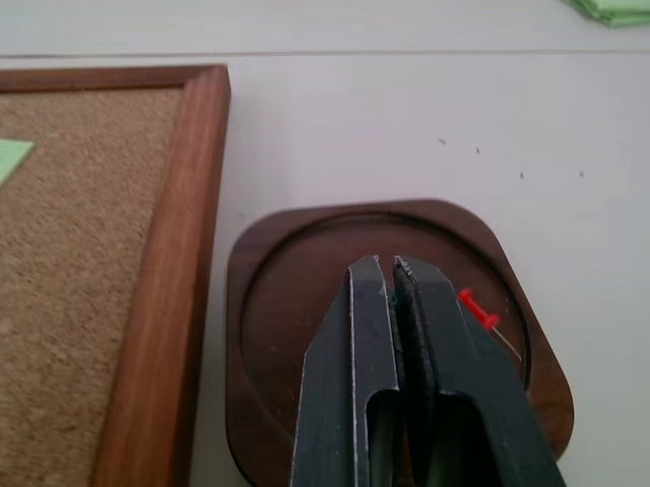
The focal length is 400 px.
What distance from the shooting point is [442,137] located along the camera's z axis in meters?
0.18

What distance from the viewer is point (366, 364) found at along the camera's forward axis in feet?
0.20

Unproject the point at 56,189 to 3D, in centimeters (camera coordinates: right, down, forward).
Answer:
(-9.9, -2.0, 14.9)

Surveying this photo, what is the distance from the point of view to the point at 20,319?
114 millimetres

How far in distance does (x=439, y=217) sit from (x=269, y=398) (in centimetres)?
8.5

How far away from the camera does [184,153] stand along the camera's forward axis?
0.504 ft

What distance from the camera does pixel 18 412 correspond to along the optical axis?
0.10m

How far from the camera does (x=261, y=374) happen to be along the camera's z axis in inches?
4.17

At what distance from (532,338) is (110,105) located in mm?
196

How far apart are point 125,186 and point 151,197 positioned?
0.01 meters

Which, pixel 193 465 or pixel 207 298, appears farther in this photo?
pixel 207 298

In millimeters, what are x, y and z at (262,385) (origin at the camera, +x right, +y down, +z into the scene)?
(-15, 37, 104)

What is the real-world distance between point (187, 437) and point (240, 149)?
4.36 inches

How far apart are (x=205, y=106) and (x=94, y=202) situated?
0.06 m

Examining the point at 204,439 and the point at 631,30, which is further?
the point at 631,30

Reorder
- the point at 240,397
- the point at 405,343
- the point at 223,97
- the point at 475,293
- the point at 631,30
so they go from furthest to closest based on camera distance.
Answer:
the point at 631,30
the point at 223,97
the point at 475,293
the point at 240,397
the point at 405,343

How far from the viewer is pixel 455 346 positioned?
63mm

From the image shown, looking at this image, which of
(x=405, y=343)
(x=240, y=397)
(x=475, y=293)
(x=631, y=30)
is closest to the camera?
(x=405, y=343)

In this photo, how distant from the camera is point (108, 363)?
0.11 metres

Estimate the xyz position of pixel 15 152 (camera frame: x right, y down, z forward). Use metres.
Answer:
(-0.124, -0.037, 0.161)

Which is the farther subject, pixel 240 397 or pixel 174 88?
pixel 174 88

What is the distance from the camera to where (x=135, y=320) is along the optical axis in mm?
109

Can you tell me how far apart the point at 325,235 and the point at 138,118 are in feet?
0.35
